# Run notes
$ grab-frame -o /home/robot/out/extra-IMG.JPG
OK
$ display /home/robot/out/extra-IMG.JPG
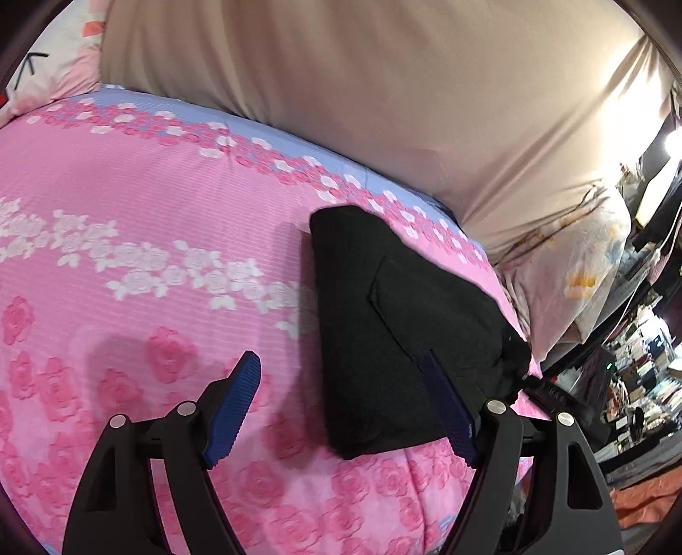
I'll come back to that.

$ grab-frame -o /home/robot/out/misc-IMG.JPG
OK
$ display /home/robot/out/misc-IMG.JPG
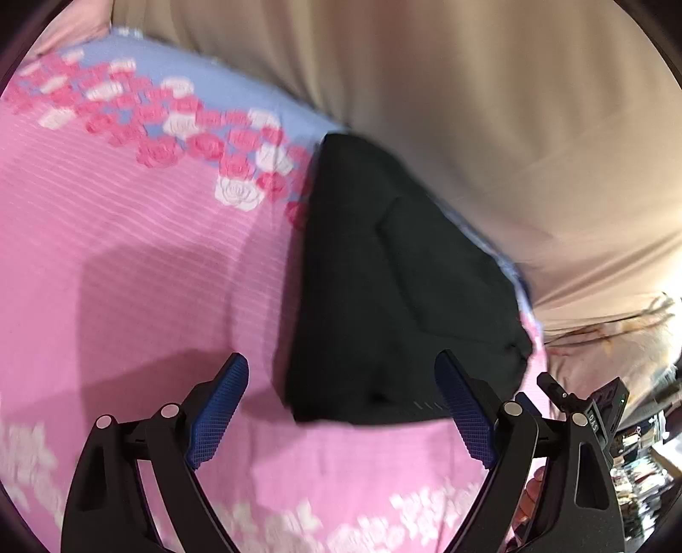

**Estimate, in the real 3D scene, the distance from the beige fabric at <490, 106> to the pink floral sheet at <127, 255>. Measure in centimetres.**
Straight line: 34.2 centimetres.

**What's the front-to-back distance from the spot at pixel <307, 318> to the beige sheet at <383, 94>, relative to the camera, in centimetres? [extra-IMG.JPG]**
Around 13.8 centimetres, I think.

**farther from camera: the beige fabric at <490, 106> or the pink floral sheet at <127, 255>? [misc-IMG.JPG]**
The beige fabric.

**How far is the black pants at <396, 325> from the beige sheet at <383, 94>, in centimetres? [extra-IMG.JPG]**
Roughly 42.3 centimetres in a straight line.

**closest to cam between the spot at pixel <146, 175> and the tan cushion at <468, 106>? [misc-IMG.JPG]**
Should be the spot at pixel <146, 175>.

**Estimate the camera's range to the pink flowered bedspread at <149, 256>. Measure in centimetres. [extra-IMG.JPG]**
Depth: 18.2 centimetres.

